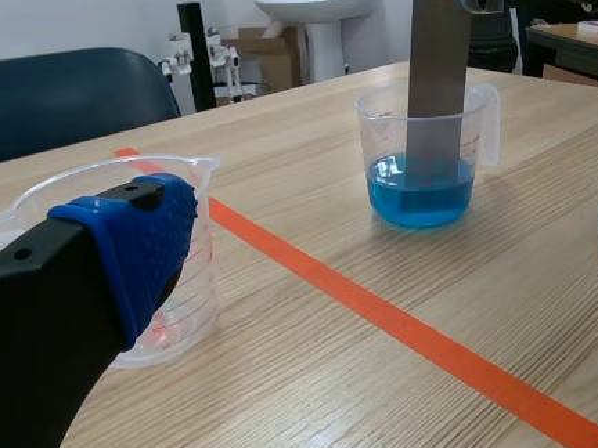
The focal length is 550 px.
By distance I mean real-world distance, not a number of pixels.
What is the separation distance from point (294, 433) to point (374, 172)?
19.9cm

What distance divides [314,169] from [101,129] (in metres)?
0.401

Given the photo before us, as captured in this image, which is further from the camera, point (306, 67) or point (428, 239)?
point (306, 67)

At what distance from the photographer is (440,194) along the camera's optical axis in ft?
1.208

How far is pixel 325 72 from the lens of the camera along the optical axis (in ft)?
8.622

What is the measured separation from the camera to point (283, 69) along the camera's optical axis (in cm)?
271.6

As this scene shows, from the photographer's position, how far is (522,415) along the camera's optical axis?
9.16 inches

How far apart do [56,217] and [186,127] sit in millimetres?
589

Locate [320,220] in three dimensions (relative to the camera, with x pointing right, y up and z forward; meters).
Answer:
(0.017, 0.003, 0.415)

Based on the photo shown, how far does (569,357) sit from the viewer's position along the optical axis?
26.1cm

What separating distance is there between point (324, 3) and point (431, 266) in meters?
2.260

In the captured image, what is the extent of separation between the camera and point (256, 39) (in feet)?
8.701

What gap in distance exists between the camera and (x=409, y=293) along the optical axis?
0.321 m

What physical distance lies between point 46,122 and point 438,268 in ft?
2.022

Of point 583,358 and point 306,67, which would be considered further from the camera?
point 306,67

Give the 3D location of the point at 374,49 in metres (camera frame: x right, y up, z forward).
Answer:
(0.392, 0.909, 2.774)

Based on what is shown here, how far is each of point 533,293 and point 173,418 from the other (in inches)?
8.14

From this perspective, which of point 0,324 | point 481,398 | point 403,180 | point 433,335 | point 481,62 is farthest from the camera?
point 481,62

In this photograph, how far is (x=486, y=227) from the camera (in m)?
0.383

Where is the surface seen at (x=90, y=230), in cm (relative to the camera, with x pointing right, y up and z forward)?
(-3.3, -0.1, 8.9)

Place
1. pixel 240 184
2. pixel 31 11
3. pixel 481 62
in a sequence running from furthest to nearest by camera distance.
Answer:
pixel 481 62 > pixel 31 11 > pixel 240 184

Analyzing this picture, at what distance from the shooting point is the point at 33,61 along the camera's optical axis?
0.755m

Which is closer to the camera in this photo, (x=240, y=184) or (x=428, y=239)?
(x=428, y=239)
